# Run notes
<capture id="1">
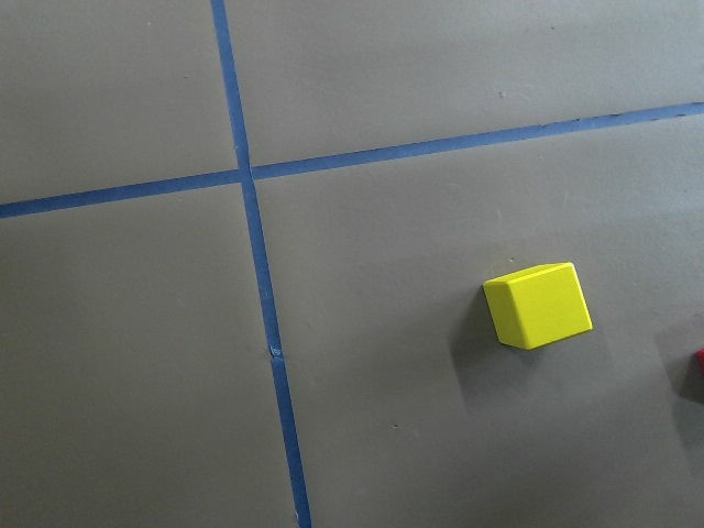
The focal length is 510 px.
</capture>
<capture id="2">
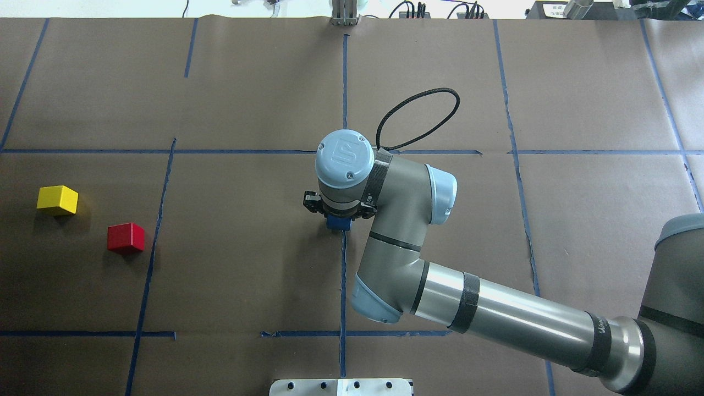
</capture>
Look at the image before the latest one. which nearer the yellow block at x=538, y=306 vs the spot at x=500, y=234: The yellow block at x=538, y=306
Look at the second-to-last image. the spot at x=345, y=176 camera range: 38.8 centimetres
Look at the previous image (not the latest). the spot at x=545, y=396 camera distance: 39.2 centimetres
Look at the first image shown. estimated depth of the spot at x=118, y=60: 37.6 centimetres
